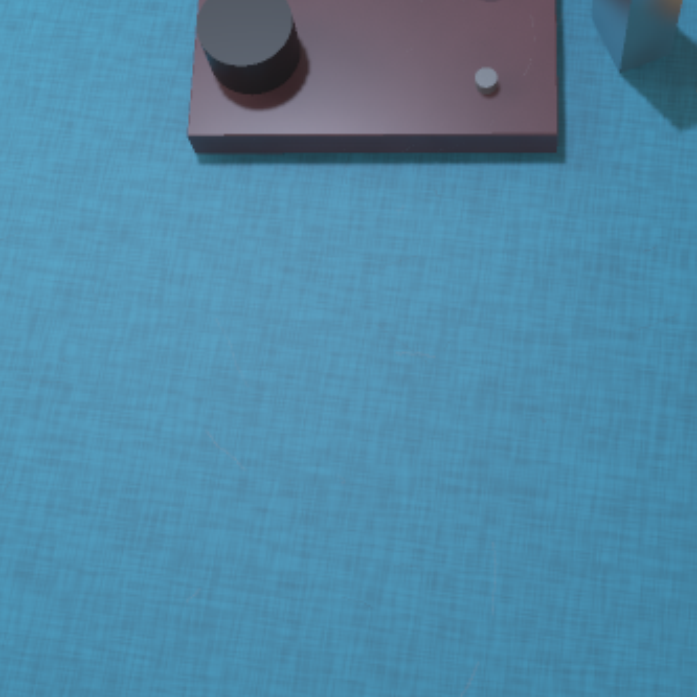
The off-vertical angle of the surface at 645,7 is 0 degrees.
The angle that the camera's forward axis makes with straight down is 17 degrees.
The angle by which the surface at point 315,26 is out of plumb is 90 degrees.
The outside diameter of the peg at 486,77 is 1 centimetre.
